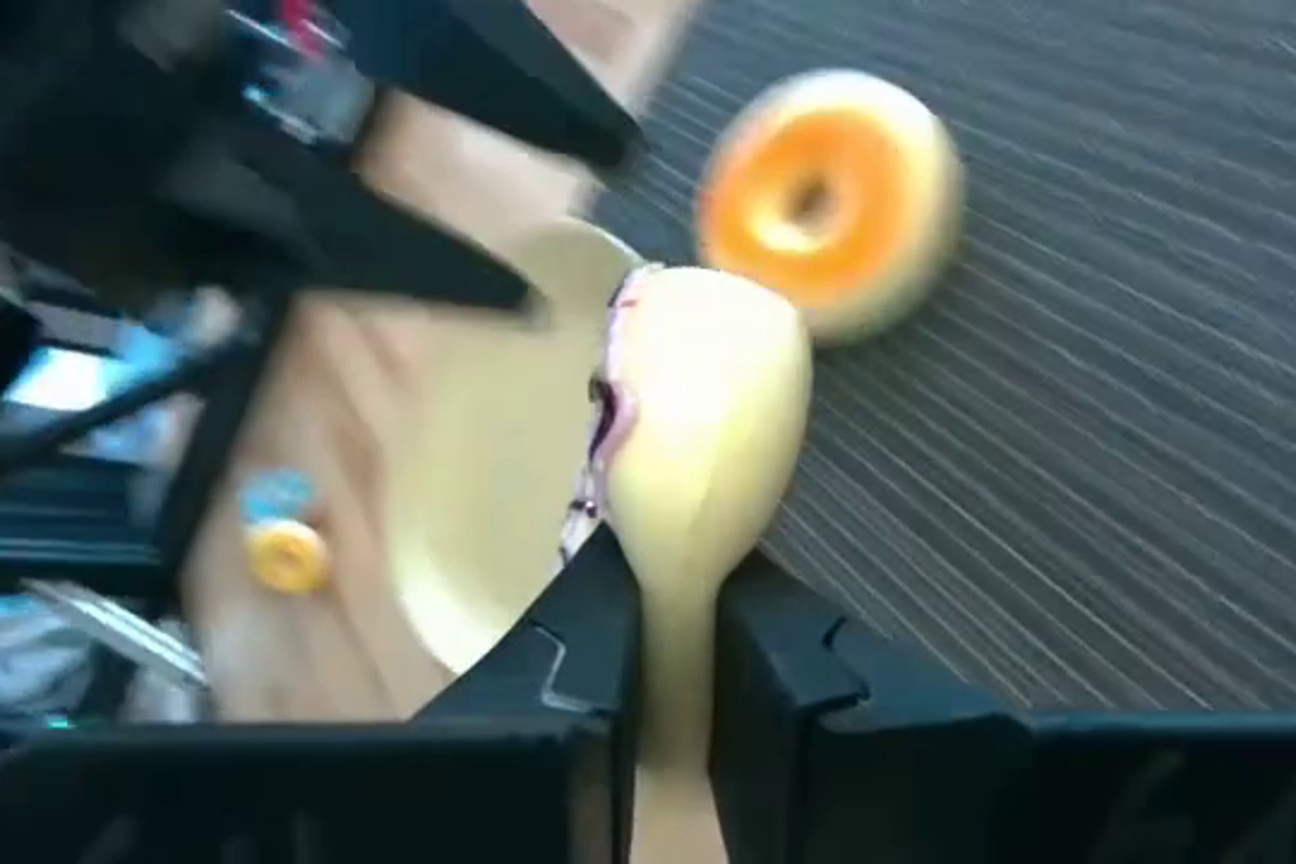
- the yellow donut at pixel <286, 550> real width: 50 mm
